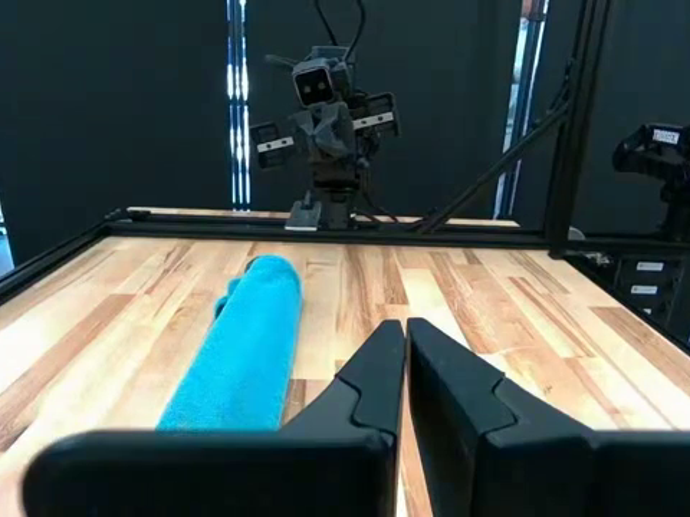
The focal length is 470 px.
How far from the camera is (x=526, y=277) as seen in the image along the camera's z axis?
0.64m

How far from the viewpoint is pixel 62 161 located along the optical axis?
1.26 meters

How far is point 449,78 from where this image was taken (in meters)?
1.14

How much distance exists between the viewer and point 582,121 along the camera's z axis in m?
0.68

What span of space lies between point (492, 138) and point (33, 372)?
43.07 inches

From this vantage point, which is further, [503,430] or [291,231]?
[291,231]

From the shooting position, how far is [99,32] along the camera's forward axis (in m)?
1.15

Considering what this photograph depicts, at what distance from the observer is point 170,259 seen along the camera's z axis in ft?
2.23

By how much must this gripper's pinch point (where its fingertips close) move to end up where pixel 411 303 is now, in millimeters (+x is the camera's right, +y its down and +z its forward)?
(64, 33, 437)

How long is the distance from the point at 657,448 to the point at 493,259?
2.306 feet

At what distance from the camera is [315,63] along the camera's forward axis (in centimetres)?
57.4

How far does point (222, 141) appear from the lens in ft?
4.01

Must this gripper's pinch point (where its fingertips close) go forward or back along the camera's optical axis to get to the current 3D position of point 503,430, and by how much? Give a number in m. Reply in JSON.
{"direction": "back", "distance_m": 0.051}

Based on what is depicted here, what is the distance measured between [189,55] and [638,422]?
119.3 centimetres

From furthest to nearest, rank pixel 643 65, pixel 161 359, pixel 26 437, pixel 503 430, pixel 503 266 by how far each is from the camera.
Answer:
pixel 643 65
pixel 503 266
pixel 161 359
pixel 26 437
pixel 503 430

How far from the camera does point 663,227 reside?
77.2 cm

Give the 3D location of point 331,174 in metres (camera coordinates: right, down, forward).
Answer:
(-0.020, -0.127, 0.710)

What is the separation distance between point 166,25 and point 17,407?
3.454 feet

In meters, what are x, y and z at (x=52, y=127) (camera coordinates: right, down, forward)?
(-0.752, -0.339, 1.228)

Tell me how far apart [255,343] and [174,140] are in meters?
0.99

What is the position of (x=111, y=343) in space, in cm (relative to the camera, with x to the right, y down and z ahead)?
(-22.2, 8.2, 45.1)

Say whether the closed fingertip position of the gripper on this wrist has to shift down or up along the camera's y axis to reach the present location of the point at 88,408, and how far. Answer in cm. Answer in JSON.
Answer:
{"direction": "down", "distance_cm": 9.3}

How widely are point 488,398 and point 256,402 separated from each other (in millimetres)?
272

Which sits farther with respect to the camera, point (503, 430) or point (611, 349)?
point (611, 349)

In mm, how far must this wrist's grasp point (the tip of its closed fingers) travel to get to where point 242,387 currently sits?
240

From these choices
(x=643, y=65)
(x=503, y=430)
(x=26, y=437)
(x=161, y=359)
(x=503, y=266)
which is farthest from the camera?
(x=643, y=65)
